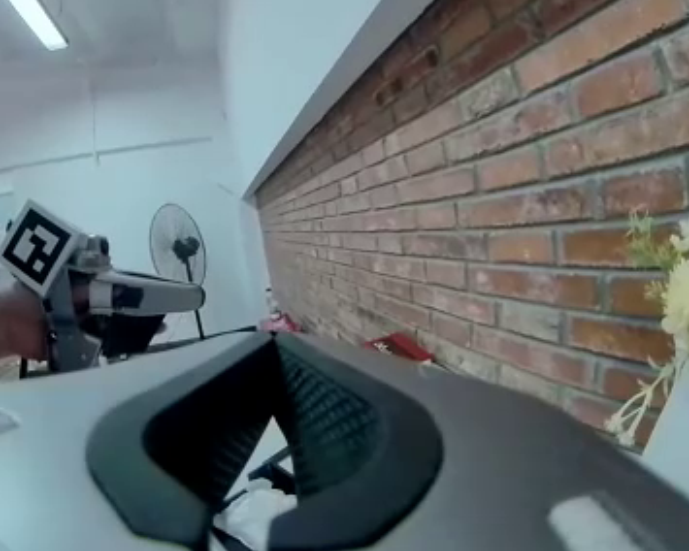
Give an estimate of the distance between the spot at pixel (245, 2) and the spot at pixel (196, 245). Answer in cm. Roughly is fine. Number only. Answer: 197
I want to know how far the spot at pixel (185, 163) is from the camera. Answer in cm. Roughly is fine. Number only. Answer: 251
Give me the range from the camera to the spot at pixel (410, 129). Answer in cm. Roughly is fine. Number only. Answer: 57
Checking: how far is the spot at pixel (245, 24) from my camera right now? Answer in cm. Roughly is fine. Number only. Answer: 104
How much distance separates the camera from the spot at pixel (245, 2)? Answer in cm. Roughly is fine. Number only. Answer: 94
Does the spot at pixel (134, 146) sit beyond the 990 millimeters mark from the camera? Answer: Yep
